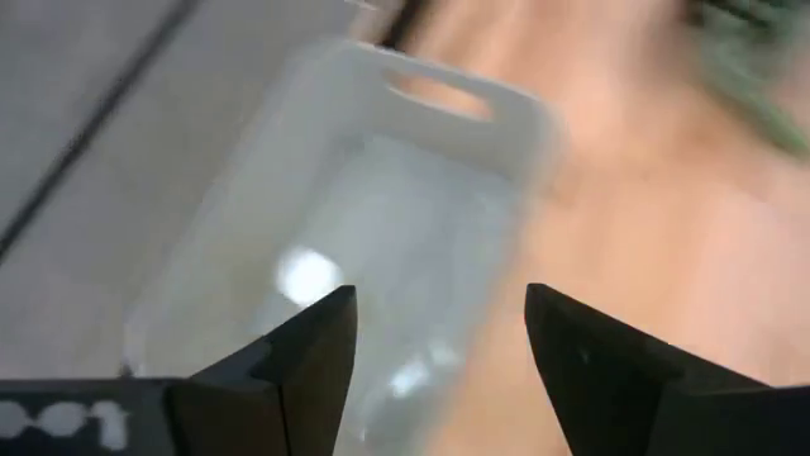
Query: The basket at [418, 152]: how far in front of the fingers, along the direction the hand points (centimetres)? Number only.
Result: 18.5
